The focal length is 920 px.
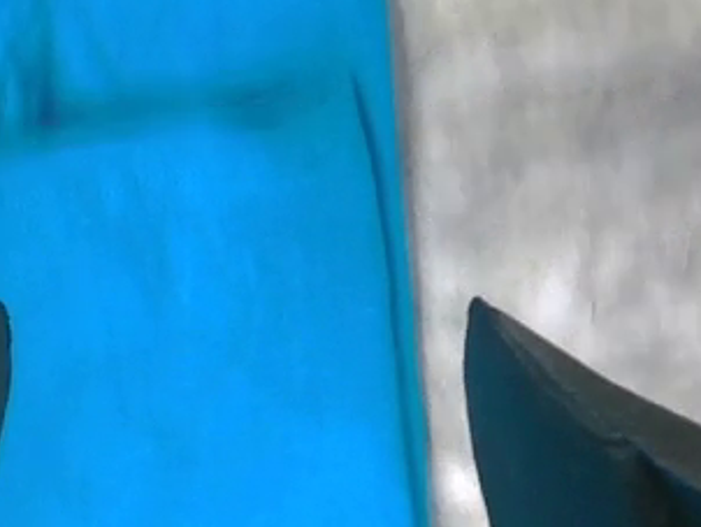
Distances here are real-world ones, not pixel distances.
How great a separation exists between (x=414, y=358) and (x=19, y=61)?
0.118 metres

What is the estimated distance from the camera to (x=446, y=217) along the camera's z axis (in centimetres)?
21.1

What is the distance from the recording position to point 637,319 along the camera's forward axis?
21.3 centimetres

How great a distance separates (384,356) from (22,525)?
11.9cm

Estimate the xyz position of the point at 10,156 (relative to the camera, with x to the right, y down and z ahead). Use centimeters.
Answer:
(-8.4, -2.6, 21.7)

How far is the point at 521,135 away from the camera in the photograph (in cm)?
20.2

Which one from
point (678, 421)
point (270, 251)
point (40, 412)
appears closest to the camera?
point (678, 421)

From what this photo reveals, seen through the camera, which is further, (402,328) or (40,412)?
(40,412)

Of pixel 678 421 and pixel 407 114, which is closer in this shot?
pixel 678 421

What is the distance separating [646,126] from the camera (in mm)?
197

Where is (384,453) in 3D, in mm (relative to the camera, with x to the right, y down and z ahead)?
(8, 47, 232)

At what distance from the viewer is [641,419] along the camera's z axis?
0.099 meters

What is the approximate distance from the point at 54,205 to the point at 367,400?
0.091 meters

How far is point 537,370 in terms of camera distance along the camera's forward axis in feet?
0.375

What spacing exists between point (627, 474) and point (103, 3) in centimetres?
16.0

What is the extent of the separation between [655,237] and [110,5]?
13.1 centimetres

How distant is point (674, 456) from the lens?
3.50 inches

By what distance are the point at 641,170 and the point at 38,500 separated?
0.180m

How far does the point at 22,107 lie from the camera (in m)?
0.212

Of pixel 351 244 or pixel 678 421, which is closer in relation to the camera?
pixel 678 421

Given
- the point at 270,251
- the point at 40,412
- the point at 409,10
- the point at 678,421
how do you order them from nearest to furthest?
the point at 678,421
the point at 409,10
the point at 270,251
the point at 40,412

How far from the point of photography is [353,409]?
23.0 centimetres

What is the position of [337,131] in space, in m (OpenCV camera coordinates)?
(-0.003, -0.029, 0.201)
